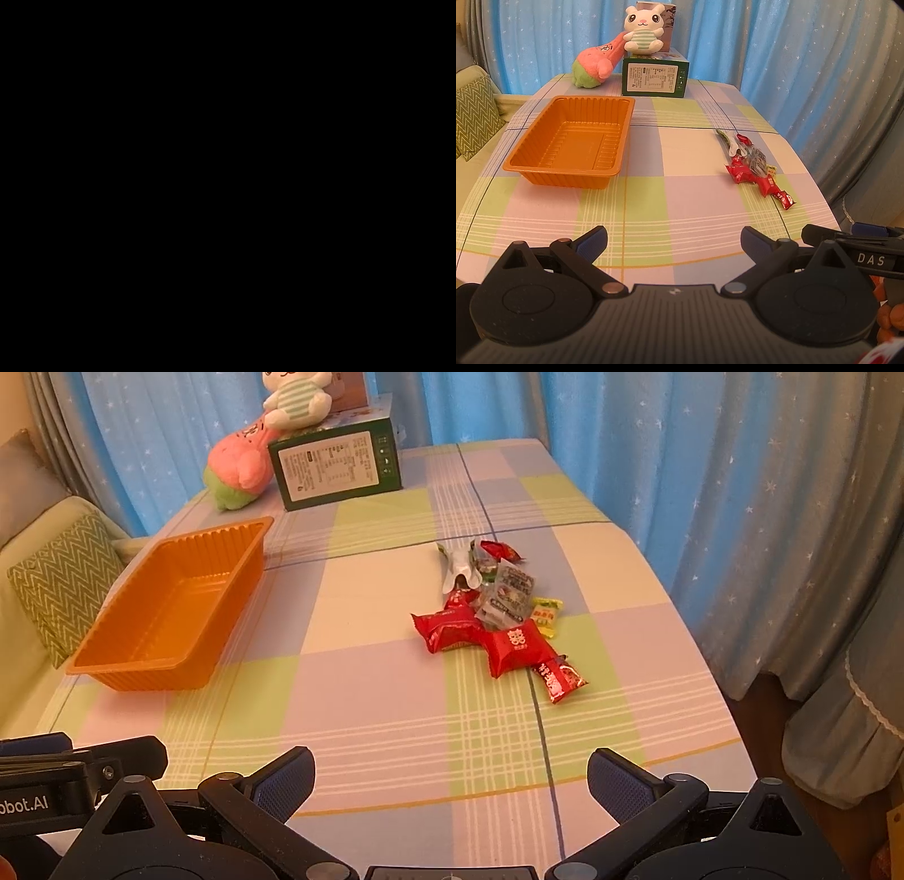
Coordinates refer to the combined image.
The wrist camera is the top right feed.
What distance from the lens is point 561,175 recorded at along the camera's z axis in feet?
0.992

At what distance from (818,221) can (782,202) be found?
0.350 ft

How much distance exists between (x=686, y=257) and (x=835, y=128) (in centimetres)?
117.1

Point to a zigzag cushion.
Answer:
[472, 114]

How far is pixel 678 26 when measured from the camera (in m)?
0.696

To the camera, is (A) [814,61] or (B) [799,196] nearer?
(B) [799,196]

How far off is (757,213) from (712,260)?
139mm

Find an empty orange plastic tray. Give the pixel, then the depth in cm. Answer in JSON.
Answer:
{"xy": [573, 142], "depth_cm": 43.2}

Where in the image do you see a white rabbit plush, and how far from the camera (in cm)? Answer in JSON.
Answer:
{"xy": [642, 30], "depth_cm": 51.8}

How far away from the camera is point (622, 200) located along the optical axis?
34.9 centimetres

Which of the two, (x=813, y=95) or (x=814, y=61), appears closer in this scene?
(x=814, y=61)

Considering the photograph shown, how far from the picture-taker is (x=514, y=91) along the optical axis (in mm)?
1028

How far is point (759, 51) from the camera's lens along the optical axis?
2.574 feet

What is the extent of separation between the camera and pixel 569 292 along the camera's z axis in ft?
0.173

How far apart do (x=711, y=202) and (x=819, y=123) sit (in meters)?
1.032

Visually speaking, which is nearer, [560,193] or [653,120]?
[560,193]

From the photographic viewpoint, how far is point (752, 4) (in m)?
0.586

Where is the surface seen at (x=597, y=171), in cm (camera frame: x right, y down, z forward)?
(-11.4, -0.9, 29.7)

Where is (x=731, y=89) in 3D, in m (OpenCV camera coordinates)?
(0.246, -0.384, 0.836)

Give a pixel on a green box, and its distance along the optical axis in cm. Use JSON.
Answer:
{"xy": [654, 75], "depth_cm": 59.3}

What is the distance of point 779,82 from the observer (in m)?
0.843
